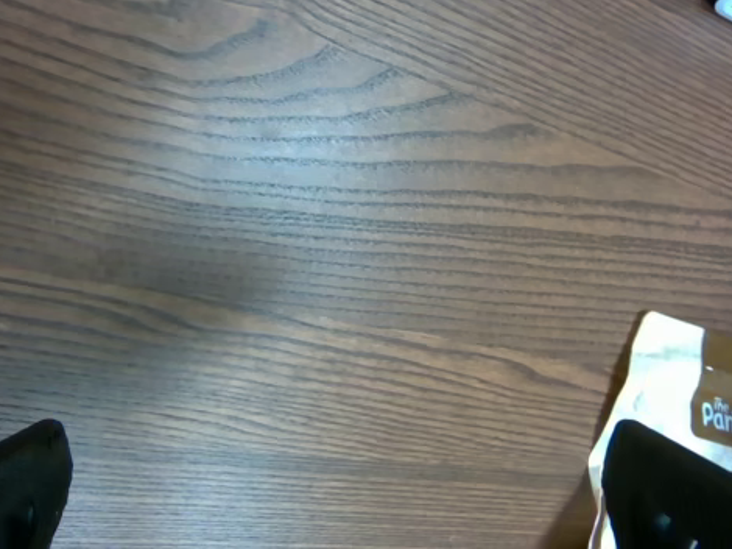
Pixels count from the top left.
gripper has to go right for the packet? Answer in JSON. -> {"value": true}
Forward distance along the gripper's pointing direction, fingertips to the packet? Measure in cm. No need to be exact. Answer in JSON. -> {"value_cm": 21}
